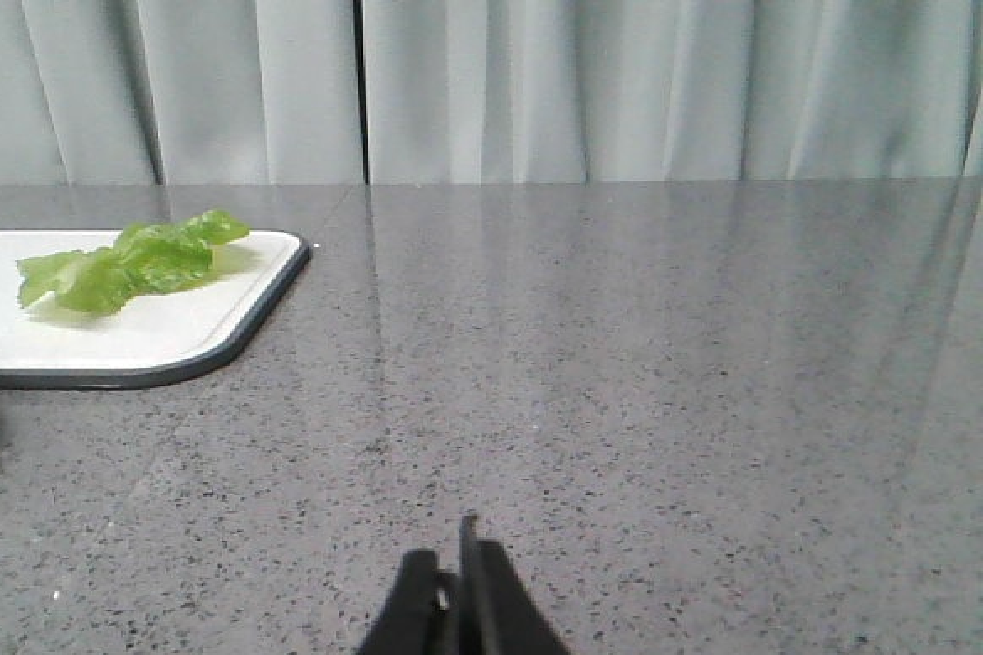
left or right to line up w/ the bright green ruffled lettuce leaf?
left
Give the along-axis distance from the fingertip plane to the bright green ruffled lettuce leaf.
15.0 in
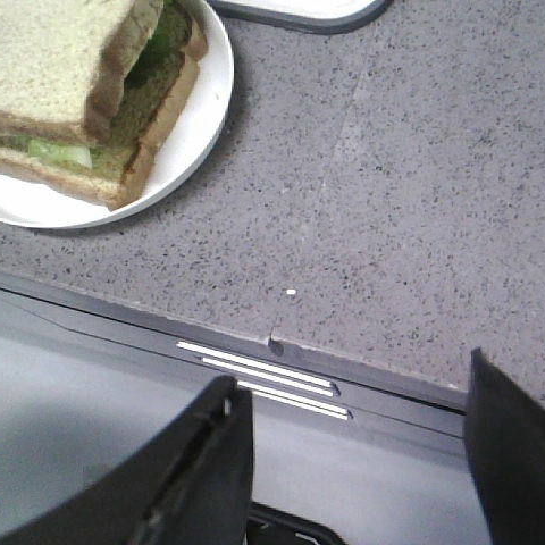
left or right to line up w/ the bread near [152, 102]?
left
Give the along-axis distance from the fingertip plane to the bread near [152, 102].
9.2 in
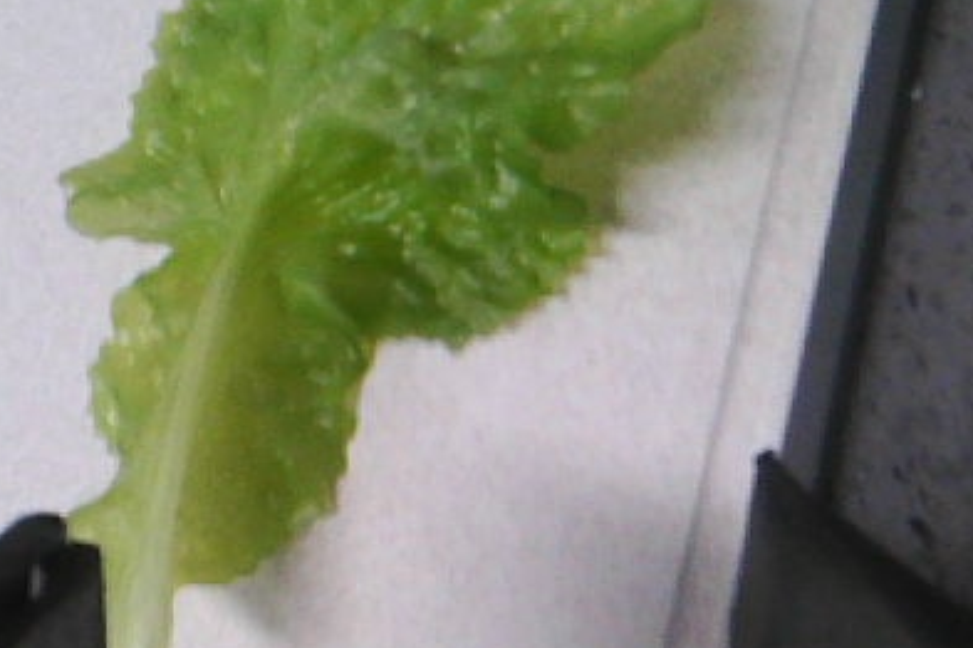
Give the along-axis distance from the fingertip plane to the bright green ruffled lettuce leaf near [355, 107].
4.2 in
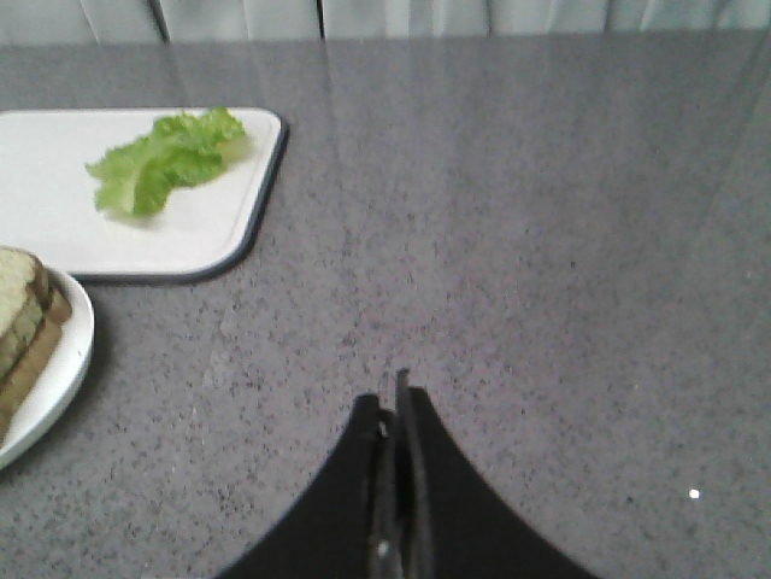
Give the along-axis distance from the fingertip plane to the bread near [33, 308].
9.0 in
